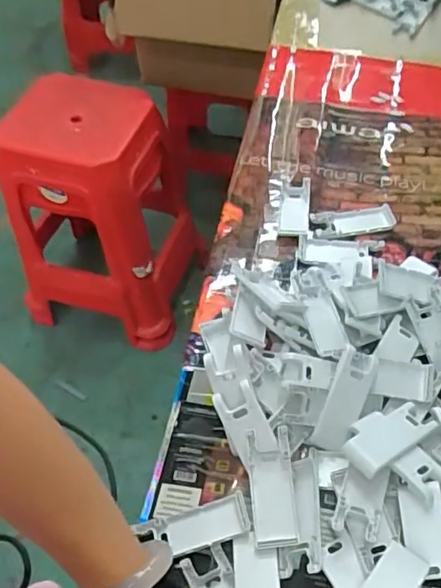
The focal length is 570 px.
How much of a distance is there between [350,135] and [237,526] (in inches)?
23.14

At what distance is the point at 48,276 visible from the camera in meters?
1.526

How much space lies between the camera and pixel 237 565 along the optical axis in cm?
46.3

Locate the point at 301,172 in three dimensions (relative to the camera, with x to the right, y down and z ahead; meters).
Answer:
(0.111, -0.161, 0.802)

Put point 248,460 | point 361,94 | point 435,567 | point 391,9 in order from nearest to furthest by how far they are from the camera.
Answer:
1. point 435,567
2. point 248,460
3. point 361,94
4. point 391,9

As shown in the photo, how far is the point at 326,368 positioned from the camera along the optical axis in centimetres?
55.9

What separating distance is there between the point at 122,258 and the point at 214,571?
0.964 meters

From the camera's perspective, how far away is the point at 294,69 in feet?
3.162

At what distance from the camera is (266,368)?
1.835 ft

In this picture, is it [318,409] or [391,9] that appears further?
[391,9]

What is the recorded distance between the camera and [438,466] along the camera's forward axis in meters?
0.490

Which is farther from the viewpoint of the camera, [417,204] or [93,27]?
[93,27]

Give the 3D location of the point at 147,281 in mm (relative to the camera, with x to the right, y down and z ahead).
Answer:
(-172, -24, 1406)

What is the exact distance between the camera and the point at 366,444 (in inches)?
19.37

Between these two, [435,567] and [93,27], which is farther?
[93,27]

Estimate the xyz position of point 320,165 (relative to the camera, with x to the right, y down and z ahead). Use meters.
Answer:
(0.140, -0.173, 0.817)

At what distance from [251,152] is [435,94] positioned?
30.9 centimetres

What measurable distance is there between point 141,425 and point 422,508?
3.289ft

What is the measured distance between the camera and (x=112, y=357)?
5.147 ft

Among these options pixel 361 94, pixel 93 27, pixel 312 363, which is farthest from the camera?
pixel 93 27

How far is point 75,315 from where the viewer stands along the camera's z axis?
1565mm

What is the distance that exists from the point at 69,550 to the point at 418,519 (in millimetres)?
288

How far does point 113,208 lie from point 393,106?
62.0cm
